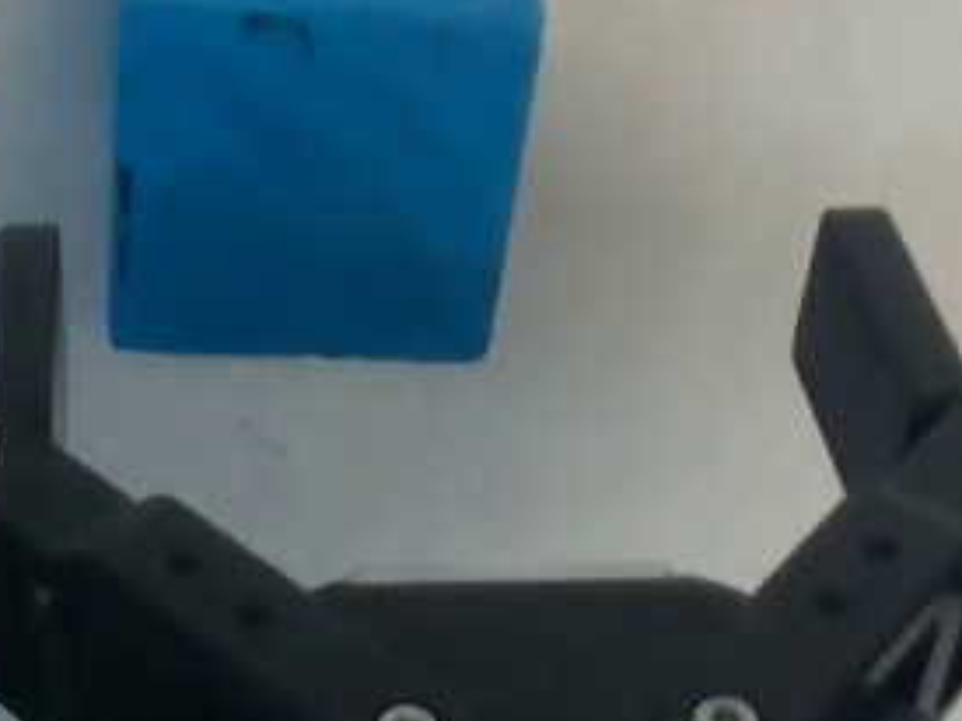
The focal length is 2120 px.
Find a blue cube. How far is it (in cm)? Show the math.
Position in the image: (313, 85)
Edge pixels: (117, 83), (533, 98)
Apparent span = sqrt((533 - 117)^2 + (98 - 83)^2) = 416 px
Actual span: about 4.8 cm
Distance = focal length * actual span / apparent span = 2120 * 4.8 / 416 = 24.5 cm
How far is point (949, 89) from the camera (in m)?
0.304
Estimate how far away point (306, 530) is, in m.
0.361
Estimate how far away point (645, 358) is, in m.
0.336
